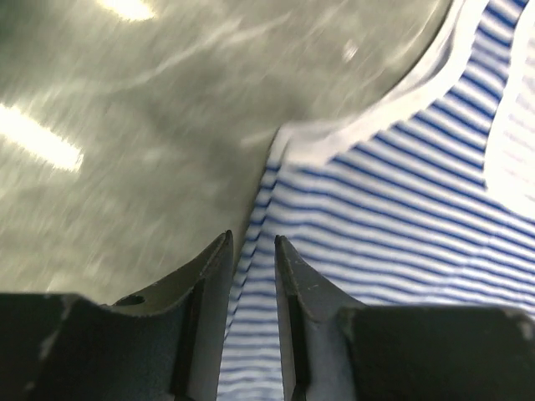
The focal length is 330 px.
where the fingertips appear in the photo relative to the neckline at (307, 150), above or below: below
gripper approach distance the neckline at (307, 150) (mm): 45
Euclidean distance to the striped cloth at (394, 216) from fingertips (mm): 103
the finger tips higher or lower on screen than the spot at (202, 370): higher
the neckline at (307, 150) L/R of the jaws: right
